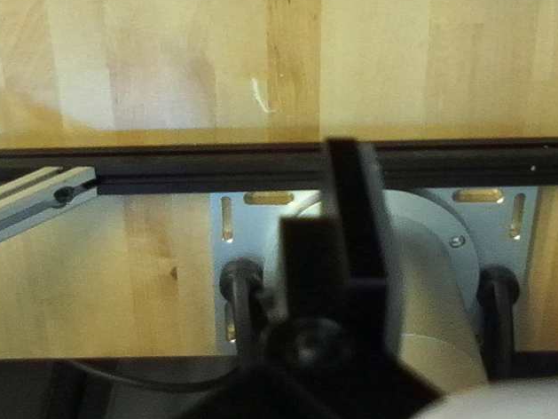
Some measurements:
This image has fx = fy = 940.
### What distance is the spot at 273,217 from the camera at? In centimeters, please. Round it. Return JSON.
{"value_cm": 54}

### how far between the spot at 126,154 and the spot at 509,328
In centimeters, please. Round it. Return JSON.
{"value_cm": 25}

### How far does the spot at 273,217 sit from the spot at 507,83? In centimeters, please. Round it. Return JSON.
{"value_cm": 15}

